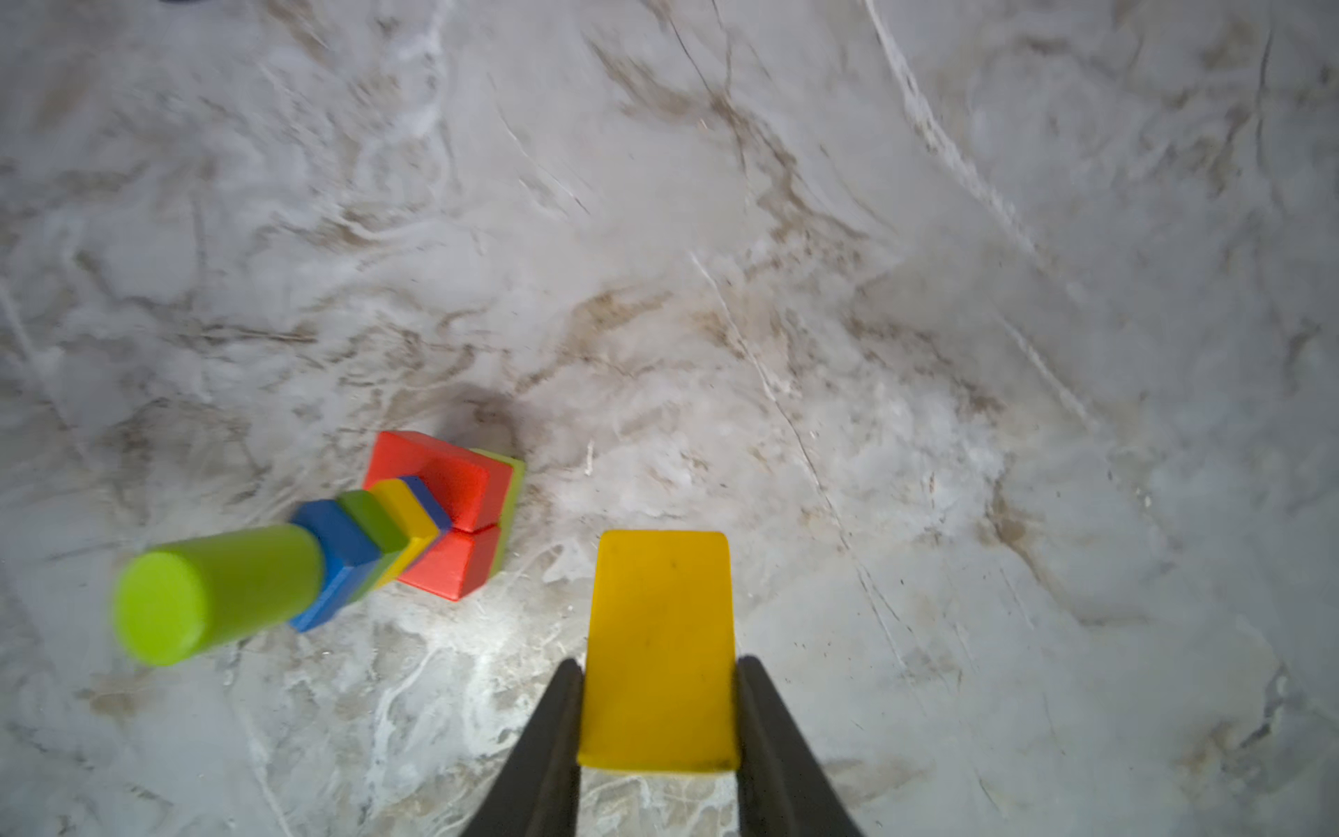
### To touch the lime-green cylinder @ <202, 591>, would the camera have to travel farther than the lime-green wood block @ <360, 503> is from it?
no

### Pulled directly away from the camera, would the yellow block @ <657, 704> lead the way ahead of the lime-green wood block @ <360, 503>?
no

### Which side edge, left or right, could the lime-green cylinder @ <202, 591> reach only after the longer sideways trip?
right

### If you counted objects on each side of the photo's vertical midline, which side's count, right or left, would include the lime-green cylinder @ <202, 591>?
left

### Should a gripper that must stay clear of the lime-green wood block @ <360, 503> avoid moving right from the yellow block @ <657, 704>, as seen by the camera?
no

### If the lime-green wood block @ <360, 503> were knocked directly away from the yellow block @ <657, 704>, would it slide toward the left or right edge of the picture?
left

